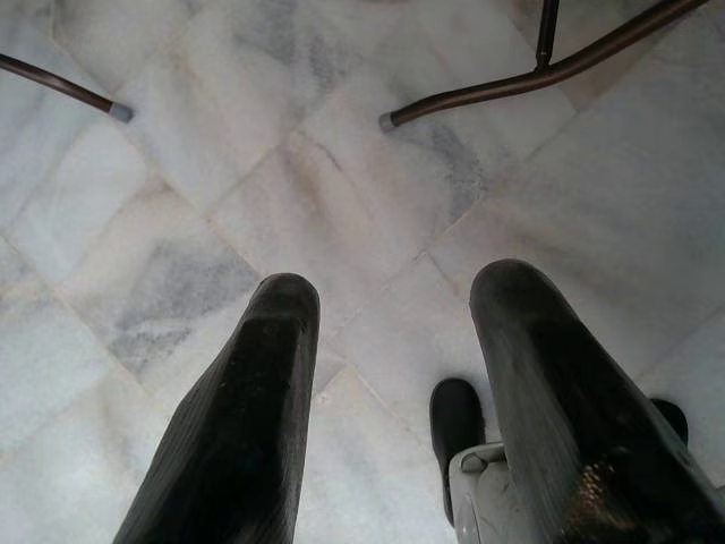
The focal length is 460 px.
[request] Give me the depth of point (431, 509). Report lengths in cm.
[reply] 62.0
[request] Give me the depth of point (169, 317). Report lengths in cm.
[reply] 69.0
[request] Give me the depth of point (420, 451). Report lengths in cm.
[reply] 63.0
